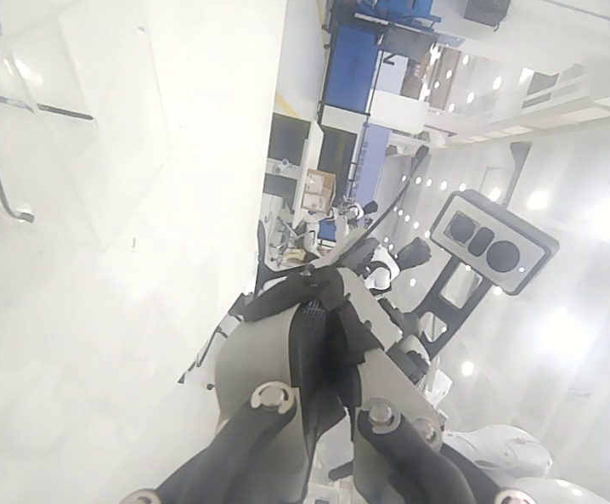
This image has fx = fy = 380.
Query: Compute the depth of point <432, 72> in camera coordinates.
Result: approx. 6.49 m
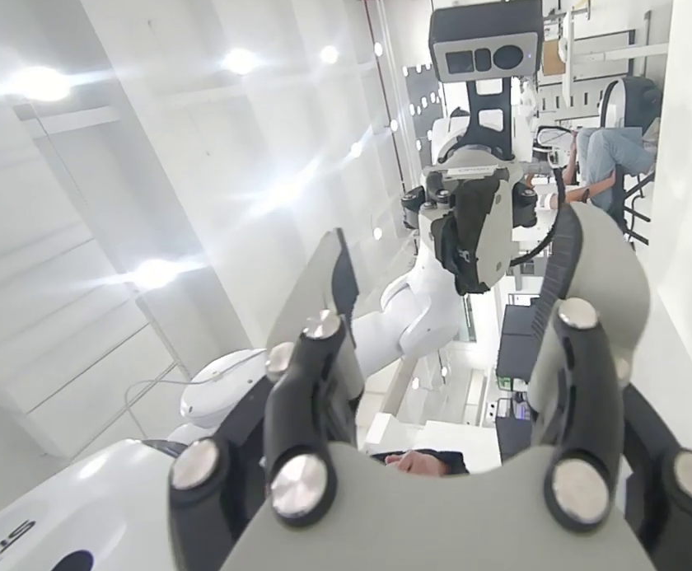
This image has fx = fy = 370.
Query: Compute the depth of point <310, 208> in camera coordinates.
Result: approx. 5.54 m
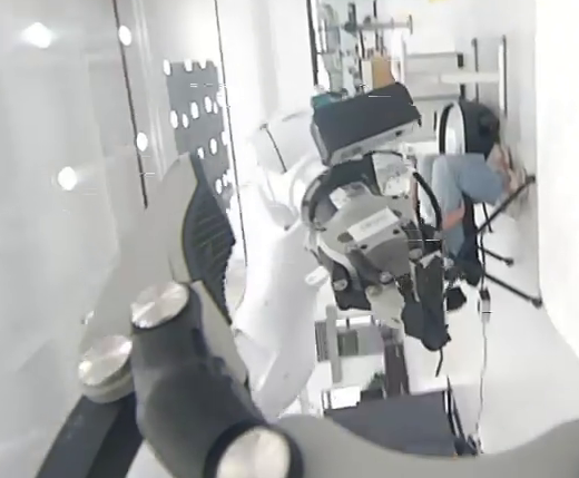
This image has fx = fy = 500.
Query: Compute the depth of point <545, 380> in camera coordinates.
Result: approx. 2.61 m
